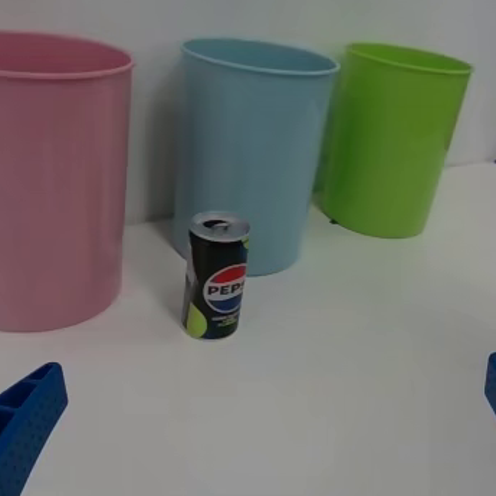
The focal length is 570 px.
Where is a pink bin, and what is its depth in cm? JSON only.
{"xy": [26, 177], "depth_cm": 41.6}
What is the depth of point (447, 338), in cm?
54.0
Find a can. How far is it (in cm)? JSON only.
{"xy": [217, 275], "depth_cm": 47.0}
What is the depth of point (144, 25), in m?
0.586
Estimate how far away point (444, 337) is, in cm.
54.2
